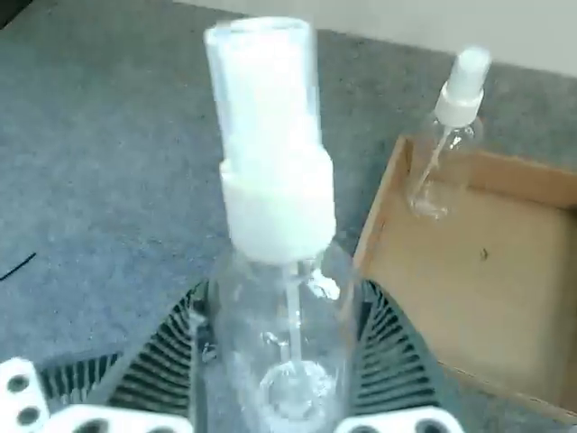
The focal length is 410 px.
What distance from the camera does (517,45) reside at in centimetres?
36.7

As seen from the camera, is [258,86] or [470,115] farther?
[470,115]

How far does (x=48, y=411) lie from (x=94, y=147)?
348 millimetres

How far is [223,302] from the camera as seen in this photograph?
0.107 m

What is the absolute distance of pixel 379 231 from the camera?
0.302m

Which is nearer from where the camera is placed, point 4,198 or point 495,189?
point 495,189

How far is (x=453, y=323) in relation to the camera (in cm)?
27.7

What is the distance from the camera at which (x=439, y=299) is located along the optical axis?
0.937 feet

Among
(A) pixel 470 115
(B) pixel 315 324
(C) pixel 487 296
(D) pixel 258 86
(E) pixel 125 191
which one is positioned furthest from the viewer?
(E) pixel 125 191

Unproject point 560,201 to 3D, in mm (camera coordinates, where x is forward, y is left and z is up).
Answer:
(298, -191, 11)

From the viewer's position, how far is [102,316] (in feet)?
1.054

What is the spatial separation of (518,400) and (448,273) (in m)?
0.090

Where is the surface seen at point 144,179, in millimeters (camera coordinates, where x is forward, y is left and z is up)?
(380, 144, 34)

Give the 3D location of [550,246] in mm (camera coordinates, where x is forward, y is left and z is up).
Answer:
(291, -180, -21)

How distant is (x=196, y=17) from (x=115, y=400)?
0.497 m

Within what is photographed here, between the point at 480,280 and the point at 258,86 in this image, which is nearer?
the point at 258,86

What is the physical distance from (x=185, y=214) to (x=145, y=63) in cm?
21.4

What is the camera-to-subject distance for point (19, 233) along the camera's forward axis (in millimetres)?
374

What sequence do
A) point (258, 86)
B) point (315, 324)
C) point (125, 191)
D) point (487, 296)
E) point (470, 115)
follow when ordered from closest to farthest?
point (258, 86), point (315, 324), point (470, 115), point (487, 296), point (125, 191)

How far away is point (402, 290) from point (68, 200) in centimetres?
31.2

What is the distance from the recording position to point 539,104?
13.85 inches

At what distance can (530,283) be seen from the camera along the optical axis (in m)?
0.281

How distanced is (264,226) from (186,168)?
31.1cm
